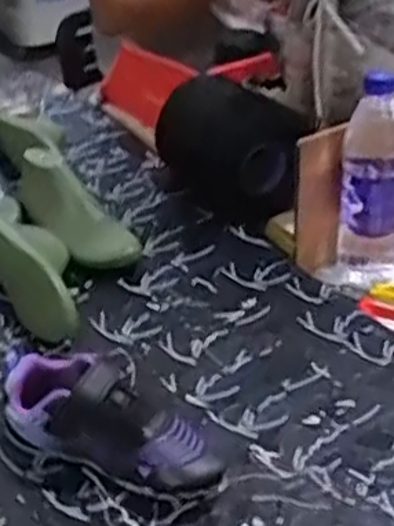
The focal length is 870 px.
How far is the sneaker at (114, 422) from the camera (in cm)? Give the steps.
Edge pixels: (4, 387), (223, 464)
Physical size across the line of sight ≈ 18.5 cm
Size in the image = √((223 − 4)² + (464 − 387)²) = 232 px
Depth = focal length × physical size / size in the image = 870 × 18.5 / 232 = 69.4 cm
